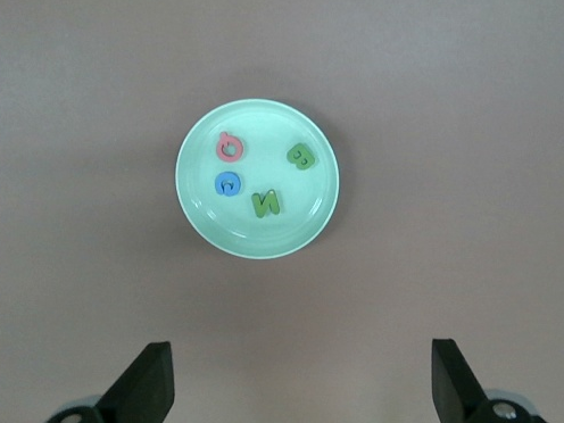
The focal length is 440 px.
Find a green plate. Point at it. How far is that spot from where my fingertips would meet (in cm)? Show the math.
Where the fingertips would meet: at (302, 348), depth ≈ 16.4 cm
Green plate: at (256, 175), depth ≈ 55.4 cm
Forward = object depth - fingertip depth = 55.4 - 16.4 = 39.0 cm
Right of the fingertips ≈ -8.3 cm
Down from the fingertips ≈ -7.6 cm
Straight-line distance = sqrt(forward^2 + right^2 + down^2) = sqrt(39.0^2 + (-8.3)^2 + (-7.6)^2) = 40.6 cm
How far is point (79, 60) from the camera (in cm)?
52.8
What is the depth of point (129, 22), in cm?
51.7
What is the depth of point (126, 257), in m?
0.58
